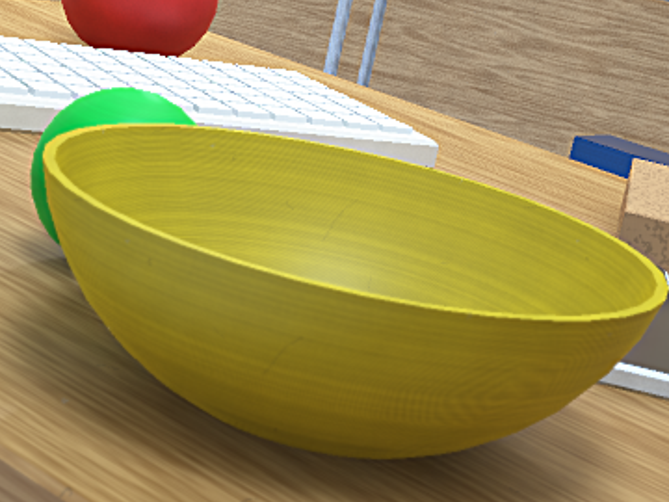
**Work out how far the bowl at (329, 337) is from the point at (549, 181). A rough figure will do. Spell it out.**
forty-eight centimetres

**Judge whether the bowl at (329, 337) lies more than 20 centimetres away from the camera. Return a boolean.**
true

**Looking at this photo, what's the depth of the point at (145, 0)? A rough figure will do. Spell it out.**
ninety centimetres

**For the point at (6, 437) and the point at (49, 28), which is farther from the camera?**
the point at (49, 28)

